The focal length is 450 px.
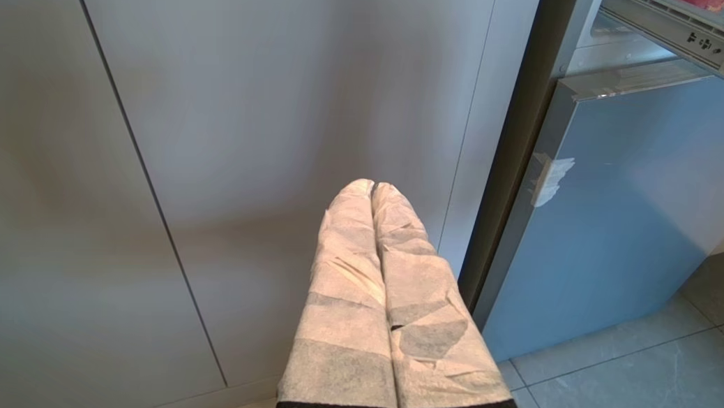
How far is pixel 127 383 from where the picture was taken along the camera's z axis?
0.820 meters

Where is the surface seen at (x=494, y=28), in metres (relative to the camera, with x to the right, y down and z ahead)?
(0.164, -0.219, 0.594)

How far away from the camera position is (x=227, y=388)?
0.957 metres

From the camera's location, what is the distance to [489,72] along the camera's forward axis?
2.092 feet

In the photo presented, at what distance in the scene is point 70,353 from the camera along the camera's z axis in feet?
2.326

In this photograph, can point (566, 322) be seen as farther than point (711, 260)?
No

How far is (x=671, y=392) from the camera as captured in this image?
1.135m

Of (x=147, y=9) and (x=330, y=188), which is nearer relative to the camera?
(x=147, y=9)

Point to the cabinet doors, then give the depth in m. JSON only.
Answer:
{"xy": [198, 140], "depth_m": 0.541}

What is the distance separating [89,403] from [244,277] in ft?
1.413

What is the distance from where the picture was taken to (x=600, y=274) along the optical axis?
0.993 meters

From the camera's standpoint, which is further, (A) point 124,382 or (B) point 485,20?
(A) point 124,382

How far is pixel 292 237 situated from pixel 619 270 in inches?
28.62

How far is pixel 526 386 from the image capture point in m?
1.123

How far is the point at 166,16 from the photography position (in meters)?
0.440

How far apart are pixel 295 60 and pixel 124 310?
1.560ft

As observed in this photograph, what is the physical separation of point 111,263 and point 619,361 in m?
1.196

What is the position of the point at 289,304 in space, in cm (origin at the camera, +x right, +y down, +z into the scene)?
(-13.7, 18.5, 82.7)
